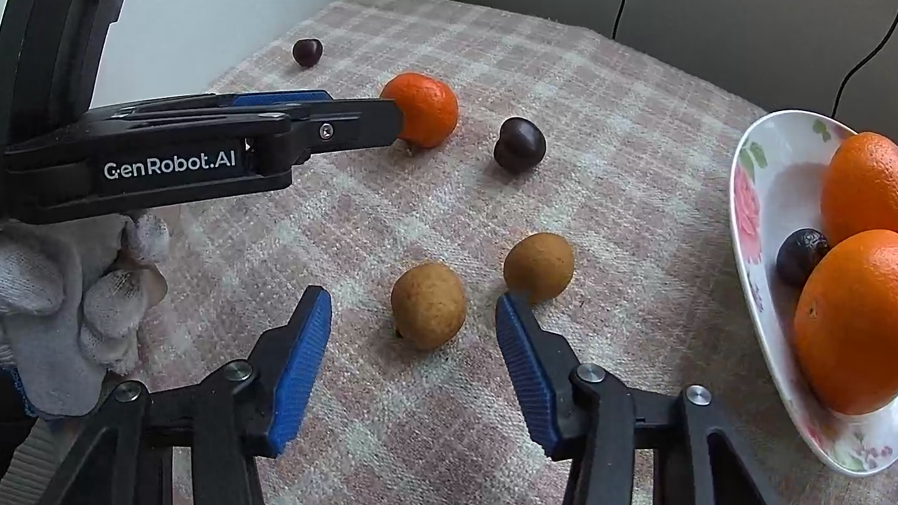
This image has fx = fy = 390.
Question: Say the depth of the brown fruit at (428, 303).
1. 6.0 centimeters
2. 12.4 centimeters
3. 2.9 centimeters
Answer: 2.

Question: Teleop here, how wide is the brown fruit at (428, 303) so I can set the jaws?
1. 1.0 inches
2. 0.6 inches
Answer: 1.

